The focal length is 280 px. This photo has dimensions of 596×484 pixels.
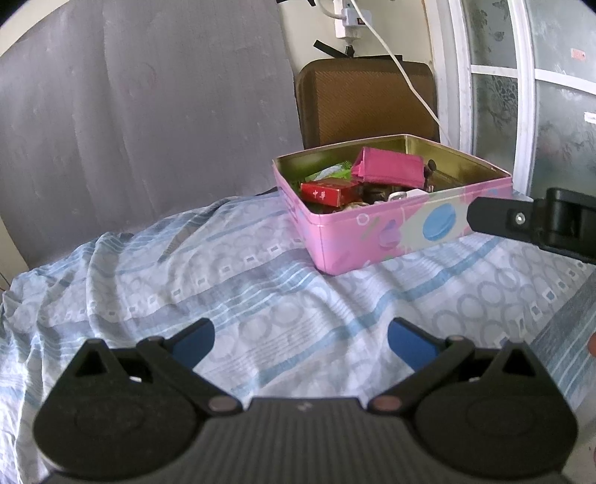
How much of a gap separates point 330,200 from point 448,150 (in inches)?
10.64

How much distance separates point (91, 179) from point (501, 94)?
3.002 ft

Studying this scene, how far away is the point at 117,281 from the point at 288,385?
316 mm

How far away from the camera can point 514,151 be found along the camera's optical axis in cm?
46.5

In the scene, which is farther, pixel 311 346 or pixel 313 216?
pixel 313 216

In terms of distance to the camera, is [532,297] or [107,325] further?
[107,325]

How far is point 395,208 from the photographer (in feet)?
0.880

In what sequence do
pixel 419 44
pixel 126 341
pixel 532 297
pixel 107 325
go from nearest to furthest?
pixel 532 297 → pixel 126 341 → pixel 107 325 → pixel 419 44

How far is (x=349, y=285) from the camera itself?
277 millimetres

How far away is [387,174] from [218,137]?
1.098 feet

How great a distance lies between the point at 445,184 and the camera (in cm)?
44.5

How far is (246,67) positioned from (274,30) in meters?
0.099

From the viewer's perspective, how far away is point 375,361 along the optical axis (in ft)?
0.655

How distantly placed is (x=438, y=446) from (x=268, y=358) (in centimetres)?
19.1

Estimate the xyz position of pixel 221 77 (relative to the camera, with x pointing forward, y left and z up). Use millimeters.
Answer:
(432, 160, 337)

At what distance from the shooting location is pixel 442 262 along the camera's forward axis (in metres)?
0.278

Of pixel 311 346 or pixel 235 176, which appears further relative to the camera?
pixel 235 176

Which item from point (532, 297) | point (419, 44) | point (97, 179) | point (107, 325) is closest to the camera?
point (532, 297)

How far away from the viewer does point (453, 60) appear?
490 mm

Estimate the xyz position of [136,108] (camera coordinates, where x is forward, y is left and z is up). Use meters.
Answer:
(0.404, 0.325, 0.281)

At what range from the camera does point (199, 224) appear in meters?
0.458

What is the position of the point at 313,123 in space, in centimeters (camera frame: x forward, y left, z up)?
(52.4, -1.8, 26.8)

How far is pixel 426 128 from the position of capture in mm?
596
